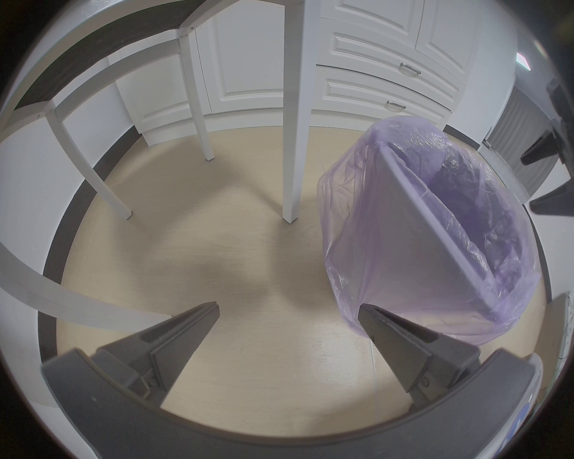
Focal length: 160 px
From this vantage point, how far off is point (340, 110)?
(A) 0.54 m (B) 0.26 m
(A) 0.54 m
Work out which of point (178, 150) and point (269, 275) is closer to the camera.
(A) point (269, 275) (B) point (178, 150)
(A) point (269, 275)
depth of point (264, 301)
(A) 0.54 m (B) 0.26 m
(B) 0.26 m
